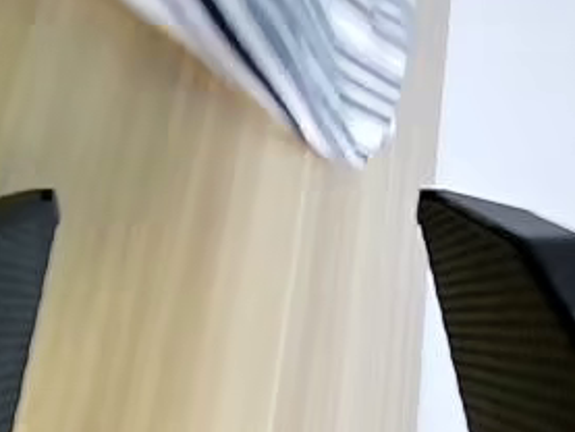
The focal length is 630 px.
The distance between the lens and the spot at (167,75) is 15.0 centimeters.
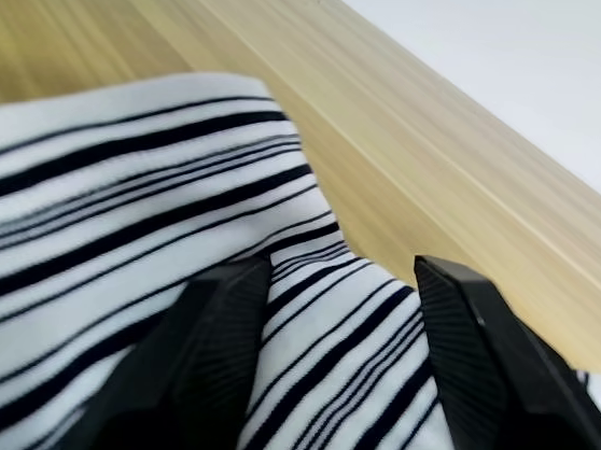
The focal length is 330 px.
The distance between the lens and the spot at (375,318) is 10.0 centimeters.
